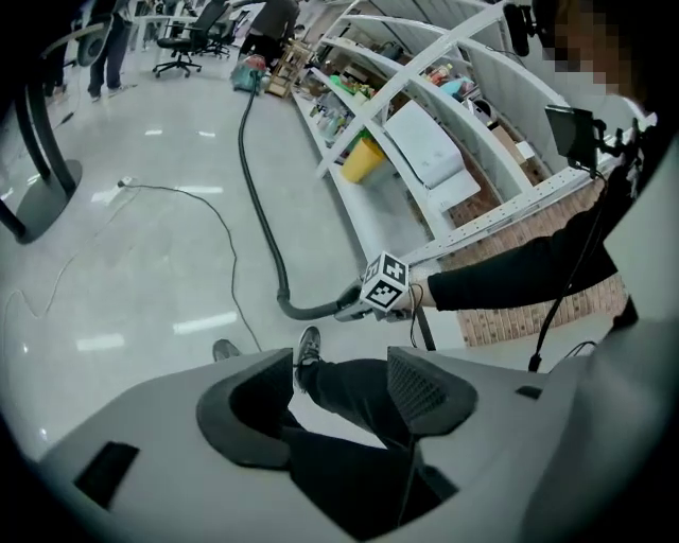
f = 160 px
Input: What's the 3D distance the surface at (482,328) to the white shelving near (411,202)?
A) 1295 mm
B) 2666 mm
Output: A
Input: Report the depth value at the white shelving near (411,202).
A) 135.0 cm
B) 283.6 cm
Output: A
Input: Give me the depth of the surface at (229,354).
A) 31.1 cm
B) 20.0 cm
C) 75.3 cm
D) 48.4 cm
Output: D
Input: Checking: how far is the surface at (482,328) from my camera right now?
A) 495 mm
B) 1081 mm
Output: B
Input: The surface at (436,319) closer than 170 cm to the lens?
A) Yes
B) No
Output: A
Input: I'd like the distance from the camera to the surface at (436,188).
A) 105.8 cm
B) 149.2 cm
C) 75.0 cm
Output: C
